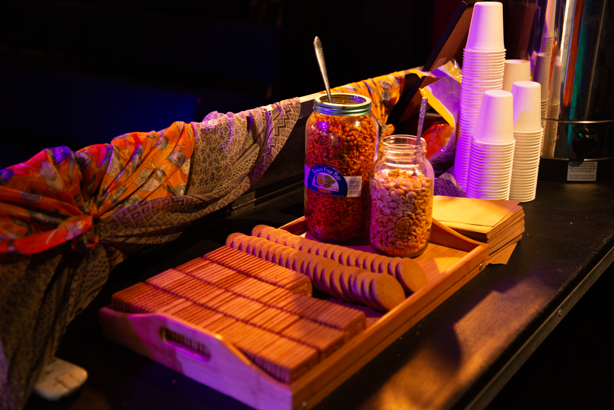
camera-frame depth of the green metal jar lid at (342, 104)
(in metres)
Estimated at 1.452 metres.
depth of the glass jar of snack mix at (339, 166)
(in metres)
Estimated at 1.474 metres.
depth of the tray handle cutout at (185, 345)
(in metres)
Estimated at 1.245 metres.
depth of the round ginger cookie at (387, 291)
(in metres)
Estimated at 1.318 metres.
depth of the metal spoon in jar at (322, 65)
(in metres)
Estimated at 1.470 metres.
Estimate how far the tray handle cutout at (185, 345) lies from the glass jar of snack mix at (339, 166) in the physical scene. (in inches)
Just about 16.4 inches.
